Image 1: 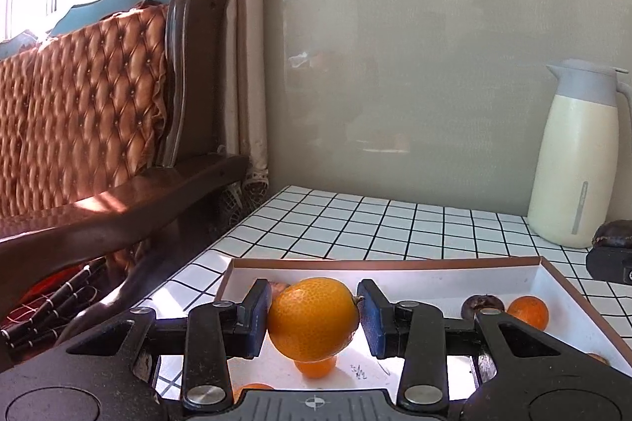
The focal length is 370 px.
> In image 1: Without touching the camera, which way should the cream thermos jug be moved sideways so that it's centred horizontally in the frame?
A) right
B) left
B)
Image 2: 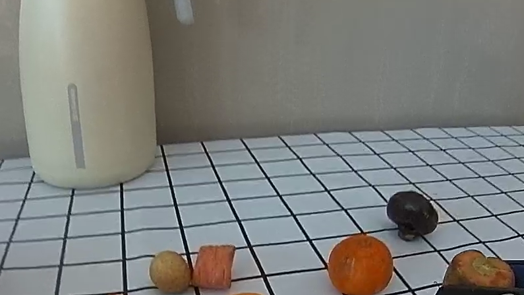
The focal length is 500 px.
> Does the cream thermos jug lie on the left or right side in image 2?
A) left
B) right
A)
